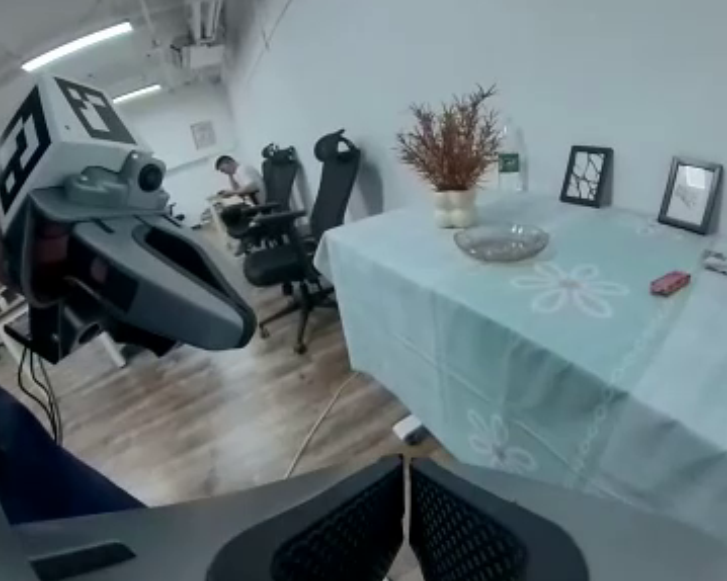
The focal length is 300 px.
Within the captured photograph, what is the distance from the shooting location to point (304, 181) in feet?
9.142

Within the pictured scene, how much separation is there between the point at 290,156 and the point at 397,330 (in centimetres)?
277.8

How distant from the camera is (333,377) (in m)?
1.441

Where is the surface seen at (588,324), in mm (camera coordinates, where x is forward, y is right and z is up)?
(278, 242, -36)

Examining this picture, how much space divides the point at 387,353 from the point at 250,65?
162.14 inches

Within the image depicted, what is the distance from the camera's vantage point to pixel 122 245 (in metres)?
0.140

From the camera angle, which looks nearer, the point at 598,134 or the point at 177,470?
the point at 598,134

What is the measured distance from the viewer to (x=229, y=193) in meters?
3.371

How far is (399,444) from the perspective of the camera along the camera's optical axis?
1.041m

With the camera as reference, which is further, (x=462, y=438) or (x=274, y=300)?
(x=274, y=300)

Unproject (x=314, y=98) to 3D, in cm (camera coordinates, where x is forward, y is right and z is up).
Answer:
(201.6, -37.3, 137.4)

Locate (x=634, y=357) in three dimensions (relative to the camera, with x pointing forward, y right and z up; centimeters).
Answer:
(22.0, 25.6, -6.2)

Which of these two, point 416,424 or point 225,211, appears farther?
point 225,211

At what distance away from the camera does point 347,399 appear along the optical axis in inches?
51.14

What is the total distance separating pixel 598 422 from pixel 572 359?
0.224 feet

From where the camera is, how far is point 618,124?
0.535 metres

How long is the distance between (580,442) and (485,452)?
23.1 centimetres

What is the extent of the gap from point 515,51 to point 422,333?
859 mm

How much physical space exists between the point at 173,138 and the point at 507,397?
6.008m

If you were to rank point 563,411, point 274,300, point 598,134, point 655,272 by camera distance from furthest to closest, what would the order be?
point 274,300 > point 598,134 > point 655,272 > point 563,411

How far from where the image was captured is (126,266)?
0.130m

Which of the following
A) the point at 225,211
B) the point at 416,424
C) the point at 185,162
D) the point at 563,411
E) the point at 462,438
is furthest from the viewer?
the point at 185,162

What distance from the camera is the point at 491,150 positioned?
55.2 cm
